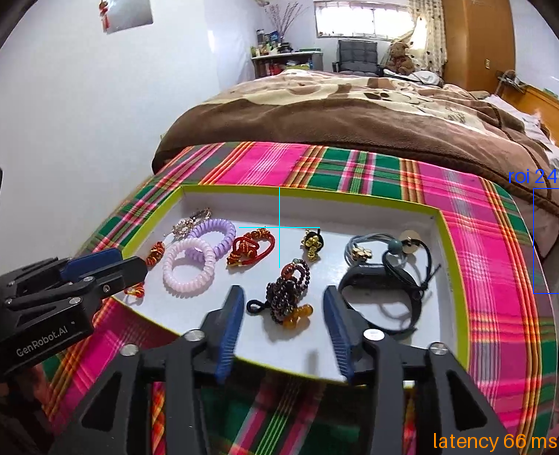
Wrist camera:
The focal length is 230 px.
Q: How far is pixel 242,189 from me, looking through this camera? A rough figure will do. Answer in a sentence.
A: The picture puts pixel 242,189 at a depth of 23 cm.
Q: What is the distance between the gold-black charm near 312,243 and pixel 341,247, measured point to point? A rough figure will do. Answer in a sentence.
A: The gold-black charm near 312,243 and pixel 341,247 sit about 3 cm from each other.
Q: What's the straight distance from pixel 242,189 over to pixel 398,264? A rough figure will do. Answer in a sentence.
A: The vector from pixel 242,189 to pixel 398,264 has a length of 16 cm.
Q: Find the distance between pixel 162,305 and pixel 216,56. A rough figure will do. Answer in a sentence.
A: Pixel 162,305 and pixel 216,56 sit about 227 cm from each other.
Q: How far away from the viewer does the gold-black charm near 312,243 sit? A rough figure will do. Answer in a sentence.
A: The gold-black charm near 312,243 appears at a camera distance of 18 cm.
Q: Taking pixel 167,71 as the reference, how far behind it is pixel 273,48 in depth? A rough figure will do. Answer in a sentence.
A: From the viewpoint, pixel 273,48 is farther than pixel 167,71 by approximately 85 cm.
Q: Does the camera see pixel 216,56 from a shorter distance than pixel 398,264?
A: No.
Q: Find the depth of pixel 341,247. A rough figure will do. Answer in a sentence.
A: Along the camera's viewing axis, pixel 341,247 is 19 cm out.
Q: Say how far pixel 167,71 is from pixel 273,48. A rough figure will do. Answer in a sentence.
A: The distance of pixel 167,71 from pixel 273,48 is about 149 cm.
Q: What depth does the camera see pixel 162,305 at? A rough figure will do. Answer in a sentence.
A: The distance from the camera to pixel 162,305 comes out to 17 cm.
